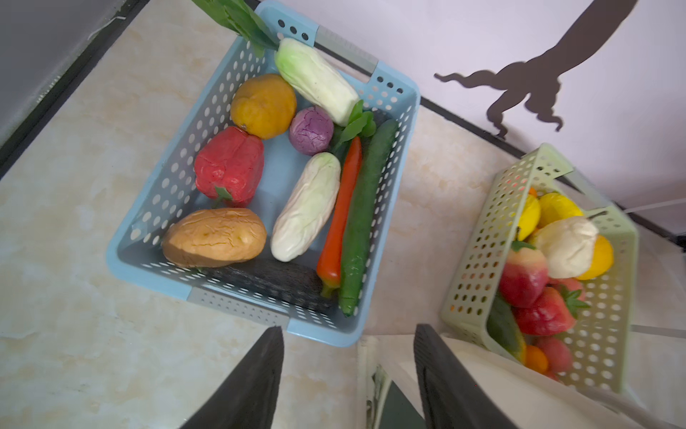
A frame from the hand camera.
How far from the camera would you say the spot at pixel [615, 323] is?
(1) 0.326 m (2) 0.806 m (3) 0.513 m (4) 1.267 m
1
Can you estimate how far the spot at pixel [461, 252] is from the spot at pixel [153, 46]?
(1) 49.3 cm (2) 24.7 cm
1
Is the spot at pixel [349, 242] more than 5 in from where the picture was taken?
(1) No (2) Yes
2
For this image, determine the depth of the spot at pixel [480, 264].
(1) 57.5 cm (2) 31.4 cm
2
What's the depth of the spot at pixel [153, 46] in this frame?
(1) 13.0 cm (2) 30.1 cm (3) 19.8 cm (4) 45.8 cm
2
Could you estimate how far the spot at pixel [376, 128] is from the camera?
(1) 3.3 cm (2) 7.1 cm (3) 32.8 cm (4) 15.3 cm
3
